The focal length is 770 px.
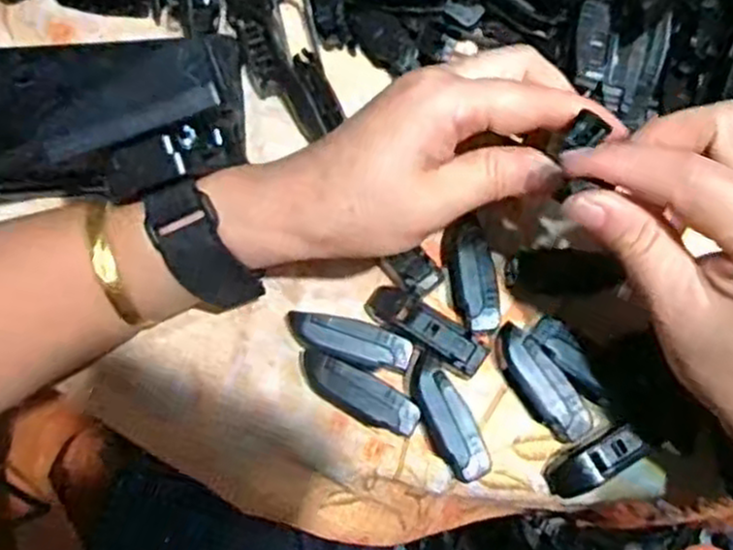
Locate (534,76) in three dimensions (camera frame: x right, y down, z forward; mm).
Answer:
(64, -76, 292)

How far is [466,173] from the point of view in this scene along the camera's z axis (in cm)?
27.7

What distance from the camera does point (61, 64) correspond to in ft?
1.22

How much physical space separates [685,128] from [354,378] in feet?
0.53

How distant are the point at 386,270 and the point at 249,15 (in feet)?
0.48

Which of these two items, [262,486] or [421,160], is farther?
[262,486]

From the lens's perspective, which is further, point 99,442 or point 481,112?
point 99,442

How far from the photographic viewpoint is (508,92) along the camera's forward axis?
0.884ft

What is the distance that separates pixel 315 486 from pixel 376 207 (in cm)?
15.2

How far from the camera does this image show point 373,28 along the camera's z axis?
37.5 cm

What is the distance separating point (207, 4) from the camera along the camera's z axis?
1.219 ft

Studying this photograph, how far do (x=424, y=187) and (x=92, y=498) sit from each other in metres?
0.31

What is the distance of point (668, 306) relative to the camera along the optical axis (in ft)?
0.80

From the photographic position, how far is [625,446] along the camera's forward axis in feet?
1.05

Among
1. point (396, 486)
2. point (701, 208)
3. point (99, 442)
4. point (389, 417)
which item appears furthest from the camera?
point (99, 442)

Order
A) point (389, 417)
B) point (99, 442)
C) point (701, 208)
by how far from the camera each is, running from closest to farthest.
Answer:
point (701, 208) → point (389, 417) → point (99, 442)

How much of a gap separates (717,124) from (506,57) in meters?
0.08

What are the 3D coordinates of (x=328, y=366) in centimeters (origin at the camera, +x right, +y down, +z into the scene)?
(-1.6, 3.9, 32.9)

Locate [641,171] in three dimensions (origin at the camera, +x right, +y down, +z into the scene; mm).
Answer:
(84, -32, 235)

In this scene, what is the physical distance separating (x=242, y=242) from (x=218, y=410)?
0.09 meters

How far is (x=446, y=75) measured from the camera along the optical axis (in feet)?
0.89

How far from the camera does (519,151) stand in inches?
10.90
